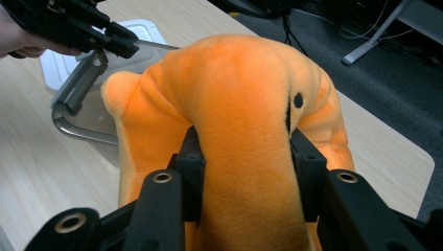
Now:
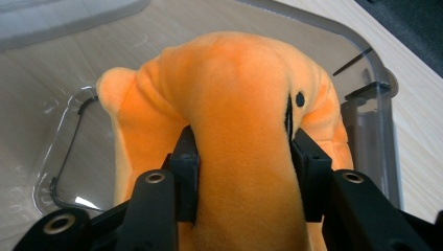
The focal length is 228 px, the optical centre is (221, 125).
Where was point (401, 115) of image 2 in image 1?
hidden
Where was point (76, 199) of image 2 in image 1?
hidden
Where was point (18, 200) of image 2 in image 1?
[100, 156]
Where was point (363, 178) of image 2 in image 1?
on the gripper
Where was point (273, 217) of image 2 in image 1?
moved
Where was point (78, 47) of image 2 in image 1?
hidden
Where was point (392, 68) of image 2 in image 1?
hidden
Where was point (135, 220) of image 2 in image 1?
on the gripper
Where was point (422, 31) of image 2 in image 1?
[397, 88]
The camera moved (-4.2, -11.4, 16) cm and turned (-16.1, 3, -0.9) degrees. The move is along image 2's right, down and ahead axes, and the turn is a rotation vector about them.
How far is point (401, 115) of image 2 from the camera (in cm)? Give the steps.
In image 1: hidden, so can't triangulate
Estimated depth: about 29.2 cm
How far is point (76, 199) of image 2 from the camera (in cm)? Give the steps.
In image 1: hidden, so can't triangulate
Estimated depth: about 19.2 cm
